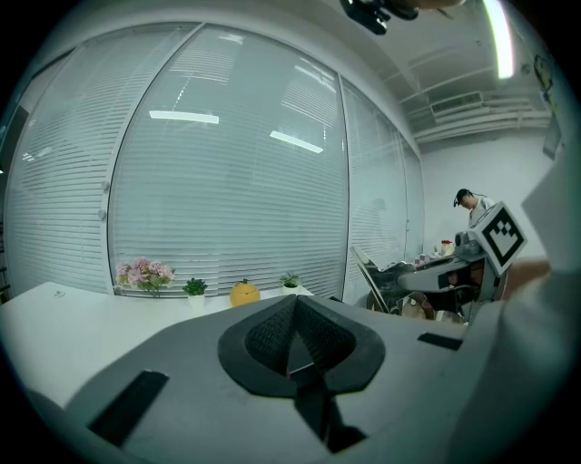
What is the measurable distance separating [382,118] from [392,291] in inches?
69.47

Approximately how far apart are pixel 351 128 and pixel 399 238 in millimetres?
1078

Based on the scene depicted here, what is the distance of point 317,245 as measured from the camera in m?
0.643

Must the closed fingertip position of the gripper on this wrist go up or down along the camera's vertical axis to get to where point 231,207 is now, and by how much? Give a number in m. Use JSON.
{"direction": "up", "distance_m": 0.137}

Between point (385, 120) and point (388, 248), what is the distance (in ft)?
4.581

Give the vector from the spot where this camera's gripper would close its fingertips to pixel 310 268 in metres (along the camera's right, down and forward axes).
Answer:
(0.076, 0.124, 0.519)

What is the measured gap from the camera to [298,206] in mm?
587

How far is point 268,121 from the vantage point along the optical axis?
503mm

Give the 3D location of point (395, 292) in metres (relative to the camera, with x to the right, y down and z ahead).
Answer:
(0.164, 0.098, 0.178)

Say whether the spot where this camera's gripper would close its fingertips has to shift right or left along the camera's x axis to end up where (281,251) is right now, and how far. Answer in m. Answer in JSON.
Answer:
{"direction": "left", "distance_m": 0.051}

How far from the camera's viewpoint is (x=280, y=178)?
543 millimetres

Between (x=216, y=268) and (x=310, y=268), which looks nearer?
(x=216, y=268)

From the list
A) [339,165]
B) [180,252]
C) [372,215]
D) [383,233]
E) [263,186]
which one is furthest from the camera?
[383,233]

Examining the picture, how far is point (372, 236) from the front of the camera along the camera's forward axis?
0.874 metres

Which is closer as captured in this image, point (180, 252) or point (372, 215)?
point (180, 252)

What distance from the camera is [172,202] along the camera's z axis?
1.195ft

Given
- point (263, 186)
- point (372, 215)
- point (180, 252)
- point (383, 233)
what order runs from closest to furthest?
point (180, 252)
point (263, 186)
point (372, 215)
point (383, 233)

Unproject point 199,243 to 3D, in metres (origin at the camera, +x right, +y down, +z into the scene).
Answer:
(-0.315, 0.041, 0.412)

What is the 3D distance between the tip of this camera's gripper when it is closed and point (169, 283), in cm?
44.3

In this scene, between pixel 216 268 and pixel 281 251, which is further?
pixel 281 251

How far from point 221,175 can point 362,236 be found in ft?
2.706

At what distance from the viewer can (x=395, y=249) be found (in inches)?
42.97

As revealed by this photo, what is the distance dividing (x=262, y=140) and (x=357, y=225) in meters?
0.676

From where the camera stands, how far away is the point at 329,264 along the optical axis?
26.97 inches

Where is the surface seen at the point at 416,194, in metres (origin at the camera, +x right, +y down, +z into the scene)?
(1.684, -0.503, 1.454)

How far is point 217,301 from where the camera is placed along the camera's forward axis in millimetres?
400

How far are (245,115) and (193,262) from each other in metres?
0.612
